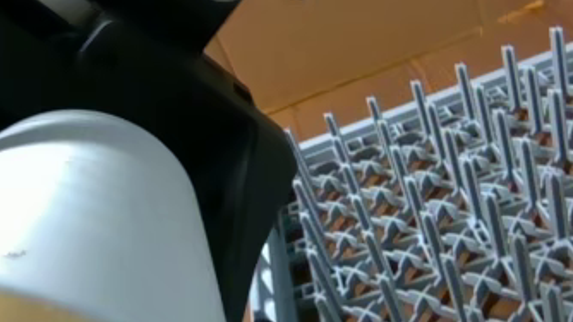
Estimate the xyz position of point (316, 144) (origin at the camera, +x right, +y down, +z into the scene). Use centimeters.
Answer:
(3.8, -2.2, 75.3)

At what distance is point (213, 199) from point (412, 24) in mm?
783

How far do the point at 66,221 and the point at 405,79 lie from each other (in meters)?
0.82

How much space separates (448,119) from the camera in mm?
723

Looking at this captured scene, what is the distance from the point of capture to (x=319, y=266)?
52.3 cm

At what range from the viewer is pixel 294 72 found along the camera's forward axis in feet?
2.92

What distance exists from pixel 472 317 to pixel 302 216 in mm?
195

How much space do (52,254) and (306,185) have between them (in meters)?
0.61

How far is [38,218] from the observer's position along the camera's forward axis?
0.257 ft

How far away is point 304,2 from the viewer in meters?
0.83

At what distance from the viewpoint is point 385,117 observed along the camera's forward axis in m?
0.75

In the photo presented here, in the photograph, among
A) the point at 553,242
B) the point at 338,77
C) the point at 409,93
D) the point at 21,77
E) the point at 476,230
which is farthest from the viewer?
the point at 338,77

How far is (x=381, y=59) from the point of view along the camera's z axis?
35.40 inches

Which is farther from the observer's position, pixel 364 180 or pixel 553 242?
pixel 364 180

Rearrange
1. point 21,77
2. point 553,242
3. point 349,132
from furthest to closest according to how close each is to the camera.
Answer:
point 349,132 > point 553,242 > point 21,77

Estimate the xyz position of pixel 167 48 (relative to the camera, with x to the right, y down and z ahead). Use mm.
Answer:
(-32, -30, 149)

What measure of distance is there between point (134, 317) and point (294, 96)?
855 mm

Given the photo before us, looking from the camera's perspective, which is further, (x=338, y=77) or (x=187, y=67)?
(x=338, y=77)

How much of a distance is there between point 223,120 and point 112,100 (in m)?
0.03

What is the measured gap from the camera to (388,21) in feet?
2.84

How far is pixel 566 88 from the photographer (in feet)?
2.23

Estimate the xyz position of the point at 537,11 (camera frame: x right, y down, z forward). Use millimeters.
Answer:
(372, -224, 874)

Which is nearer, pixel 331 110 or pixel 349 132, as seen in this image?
pixel 349 132
